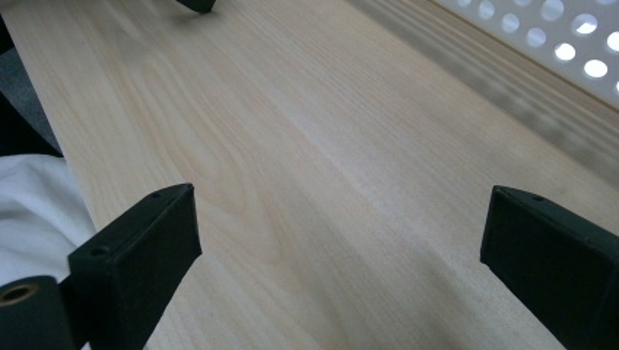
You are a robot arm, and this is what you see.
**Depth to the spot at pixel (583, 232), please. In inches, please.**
2.6 in

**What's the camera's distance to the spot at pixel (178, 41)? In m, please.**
0.208 m

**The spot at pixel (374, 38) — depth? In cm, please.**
18.4 cm

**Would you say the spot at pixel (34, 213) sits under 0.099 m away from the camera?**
no

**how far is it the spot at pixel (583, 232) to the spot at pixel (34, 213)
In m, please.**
0.261 m

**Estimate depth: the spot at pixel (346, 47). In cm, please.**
18.4 cm

